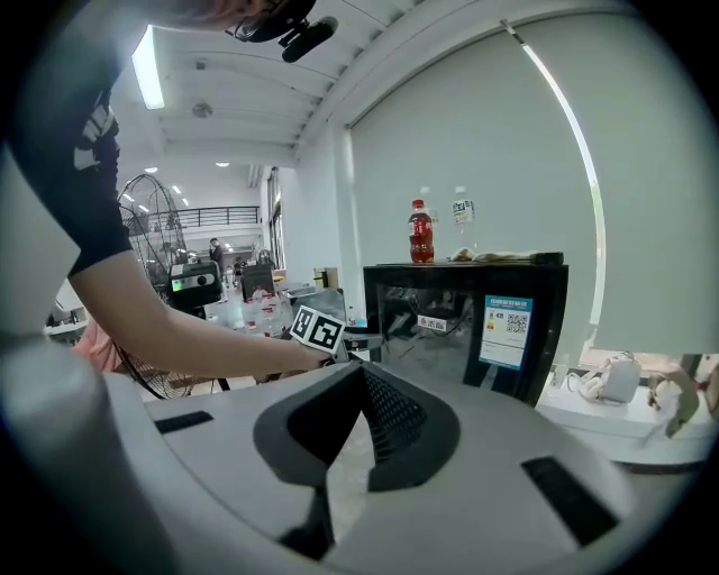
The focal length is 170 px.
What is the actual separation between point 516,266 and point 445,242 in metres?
0.905

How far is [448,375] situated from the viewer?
10.96 inches

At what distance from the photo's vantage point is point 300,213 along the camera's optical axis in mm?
2341

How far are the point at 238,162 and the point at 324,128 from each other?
1453 mm

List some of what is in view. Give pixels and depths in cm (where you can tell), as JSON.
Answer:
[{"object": "red soda bottle", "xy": [421, 233], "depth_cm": 40.0}, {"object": "clear bottle", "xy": [462, 215]}]

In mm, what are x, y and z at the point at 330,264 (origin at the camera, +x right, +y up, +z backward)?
(-353, 181, -1779)

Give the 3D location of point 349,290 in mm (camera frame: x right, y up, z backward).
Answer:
(-140, -87, -1671)

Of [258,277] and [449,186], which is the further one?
[258,277]

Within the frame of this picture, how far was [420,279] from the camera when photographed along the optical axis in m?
0.306

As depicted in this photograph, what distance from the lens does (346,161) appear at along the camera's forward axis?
1551mm

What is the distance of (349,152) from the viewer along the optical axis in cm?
156.2

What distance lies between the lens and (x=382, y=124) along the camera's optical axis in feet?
3.869

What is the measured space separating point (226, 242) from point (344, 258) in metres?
6.841

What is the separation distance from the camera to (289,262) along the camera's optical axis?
10.678ft

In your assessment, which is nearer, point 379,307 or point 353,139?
point 379,307

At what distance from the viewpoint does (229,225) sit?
5630 millimetres

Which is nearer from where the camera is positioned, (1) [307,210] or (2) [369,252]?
(2) [369,252]

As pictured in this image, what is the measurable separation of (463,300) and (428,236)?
0.688ft
